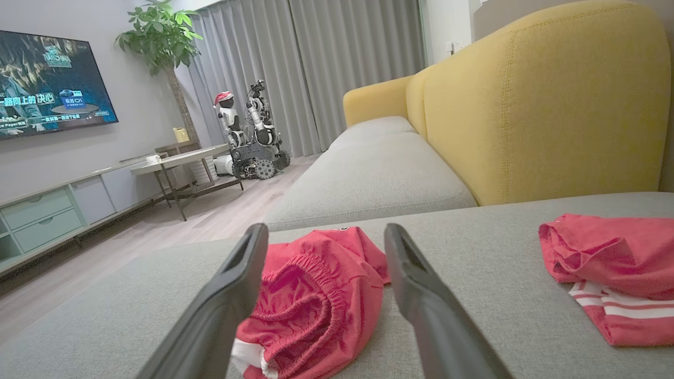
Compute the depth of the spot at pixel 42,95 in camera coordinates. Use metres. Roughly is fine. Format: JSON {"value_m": 2.05}
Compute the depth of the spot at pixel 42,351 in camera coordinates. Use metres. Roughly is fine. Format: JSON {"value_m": 0.35}
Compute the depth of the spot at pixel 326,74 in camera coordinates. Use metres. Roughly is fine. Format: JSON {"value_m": 3.73}
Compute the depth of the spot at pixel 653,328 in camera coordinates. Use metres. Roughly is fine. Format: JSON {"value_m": 0.21}
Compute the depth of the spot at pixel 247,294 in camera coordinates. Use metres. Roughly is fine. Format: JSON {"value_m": 0.08}
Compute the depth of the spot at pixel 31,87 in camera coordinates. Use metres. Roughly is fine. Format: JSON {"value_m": 1.99}
